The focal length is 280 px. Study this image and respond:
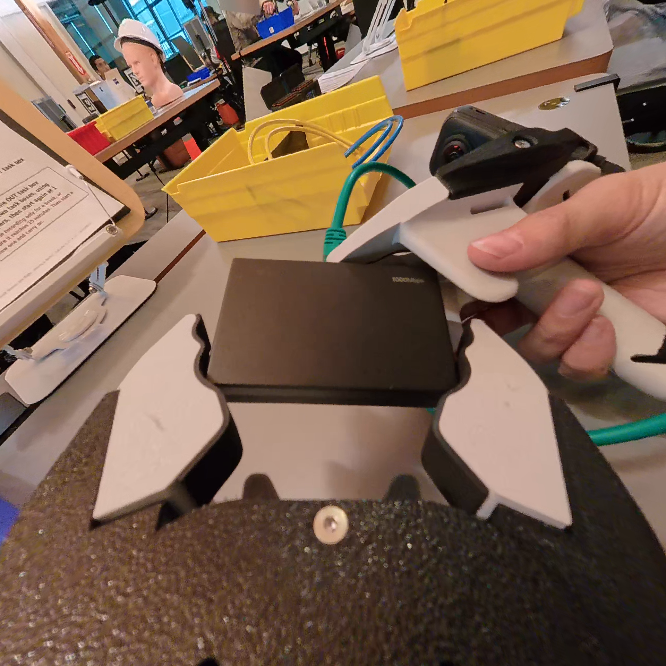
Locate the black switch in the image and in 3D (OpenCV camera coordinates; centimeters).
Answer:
[330,327], at (-0.1, -0.2, 9.8)

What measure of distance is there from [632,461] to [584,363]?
76mm

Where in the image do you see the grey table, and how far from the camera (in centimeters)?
(202, 259), 45.8 centimeters

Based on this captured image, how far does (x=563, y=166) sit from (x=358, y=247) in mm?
104

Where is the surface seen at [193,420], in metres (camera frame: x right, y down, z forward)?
(-0.036, 0.023, 0.072)

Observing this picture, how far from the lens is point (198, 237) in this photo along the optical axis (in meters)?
0.523

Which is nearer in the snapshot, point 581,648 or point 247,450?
point 581,648

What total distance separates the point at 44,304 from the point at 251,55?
12.026 ft

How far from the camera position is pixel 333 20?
278.8 cm

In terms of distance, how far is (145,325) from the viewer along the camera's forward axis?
391 millimetres

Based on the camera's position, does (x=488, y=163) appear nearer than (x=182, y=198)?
Yes

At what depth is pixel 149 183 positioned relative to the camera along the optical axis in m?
4.110

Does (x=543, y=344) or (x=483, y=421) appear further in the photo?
(x=543, y=344)

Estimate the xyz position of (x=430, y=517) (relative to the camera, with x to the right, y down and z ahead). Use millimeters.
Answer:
(18, 33, 50)

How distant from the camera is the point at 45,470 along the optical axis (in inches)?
11.13

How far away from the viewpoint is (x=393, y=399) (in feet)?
0.311

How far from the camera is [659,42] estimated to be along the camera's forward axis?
591 millimetres

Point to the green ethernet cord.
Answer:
(342, 202)

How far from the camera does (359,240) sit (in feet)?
0.381

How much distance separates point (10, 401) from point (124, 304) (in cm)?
18.8
